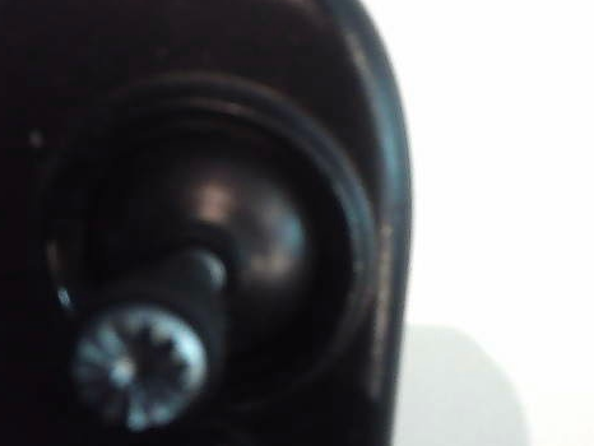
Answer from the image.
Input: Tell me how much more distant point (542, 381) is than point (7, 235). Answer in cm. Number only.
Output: 5
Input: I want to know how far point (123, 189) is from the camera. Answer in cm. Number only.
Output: 6
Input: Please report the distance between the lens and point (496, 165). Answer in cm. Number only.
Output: 10
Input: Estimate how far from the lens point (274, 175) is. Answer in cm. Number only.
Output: 6
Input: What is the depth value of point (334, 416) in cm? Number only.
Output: 6
